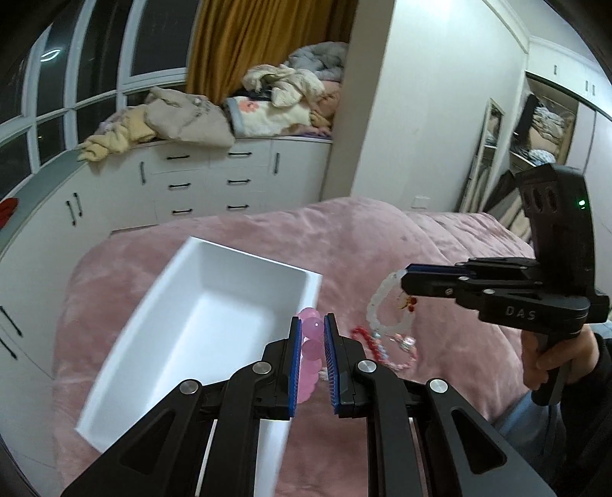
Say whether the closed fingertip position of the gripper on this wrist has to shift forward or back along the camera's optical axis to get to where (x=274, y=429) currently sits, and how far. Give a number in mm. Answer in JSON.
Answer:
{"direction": "forward", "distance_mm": 28}

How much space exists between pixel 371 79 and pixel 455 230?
81.9cm

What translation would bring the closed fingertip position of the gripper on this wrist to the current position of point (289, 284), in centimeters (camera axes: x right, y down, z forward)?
(-2.5, -0.7, 18.3)

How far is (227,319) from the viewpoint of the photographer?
0.332m

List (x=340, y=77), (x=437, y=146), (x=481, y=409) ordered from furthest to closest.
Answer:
(x=437, y=146), (x=340, y=77), (x=481, y=409)

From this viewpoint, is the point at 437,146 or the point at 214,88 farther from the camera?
the point at 437,146

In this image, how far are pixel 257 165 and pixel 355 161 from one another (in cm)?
55.9

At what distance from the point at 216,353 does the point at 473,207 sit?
243.6 cm

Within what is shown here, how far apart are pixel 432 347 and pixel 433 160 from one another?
1498 mm

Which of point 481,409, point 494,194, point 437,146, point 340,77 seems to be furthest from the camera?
point 494,194

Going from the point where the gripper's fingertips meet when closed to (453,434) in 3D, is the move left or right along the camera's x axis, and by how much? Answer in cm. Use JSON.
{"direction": "right", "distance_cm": 4.0}

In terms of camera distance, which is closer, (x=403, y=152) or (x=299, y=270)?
(x=299, y=270)

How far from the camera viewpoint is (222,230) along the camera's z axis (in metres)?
0.442

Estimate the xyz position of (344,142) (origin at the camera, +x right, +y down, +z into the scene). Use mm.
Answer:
(206, -682, 1192)

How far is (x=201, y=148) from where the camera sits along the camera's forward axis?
1.070 meters

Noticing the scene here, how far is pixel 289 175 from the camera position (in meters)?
1.377

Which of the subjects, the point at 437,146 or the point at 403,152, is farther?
the point at 437,146

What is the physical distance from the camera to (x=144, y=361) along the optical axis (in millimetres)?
201

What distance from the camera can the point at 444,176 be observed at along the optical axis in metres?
1.502

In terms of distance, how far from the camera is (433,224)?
706mm

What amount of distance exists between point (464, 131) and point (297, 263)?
1.750 meters

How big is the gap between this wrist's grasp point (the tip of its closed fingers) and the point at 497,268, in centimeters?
16.6

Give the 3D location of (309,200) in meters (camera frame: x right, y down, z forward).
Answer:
(0.009, -0.426, 1.558)

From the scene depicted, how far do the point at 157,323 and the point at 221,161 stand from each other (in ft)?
3.874

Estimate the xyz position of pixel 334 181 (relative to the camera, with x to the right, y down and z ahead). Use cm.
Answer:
(15.9, -50.2, 136.1)

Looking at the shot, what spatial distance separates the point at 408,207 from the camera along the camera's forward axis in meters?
1.601

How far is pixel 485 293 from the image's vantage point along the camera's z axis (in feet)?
0.367
